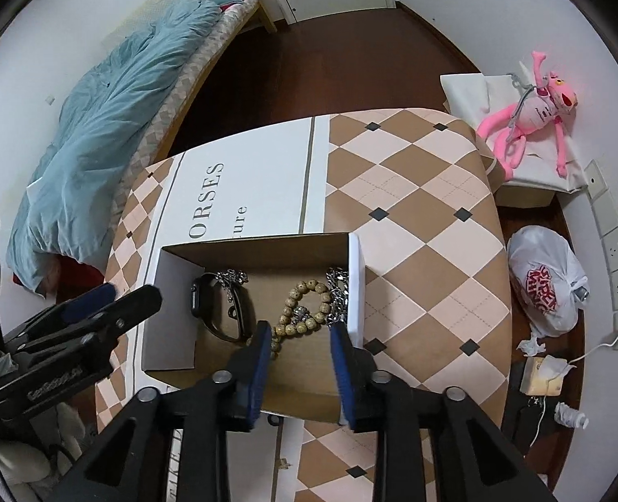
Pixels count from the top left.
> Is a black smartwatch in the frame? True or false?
True
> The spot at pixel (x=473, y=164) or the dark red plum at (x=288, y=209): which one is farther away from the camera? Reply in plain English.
This image doesn't seem to have a dark red plum in it.
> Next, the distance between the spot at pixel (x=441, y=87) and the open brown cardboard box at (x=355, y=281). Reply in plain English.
1148 millimetres or so.
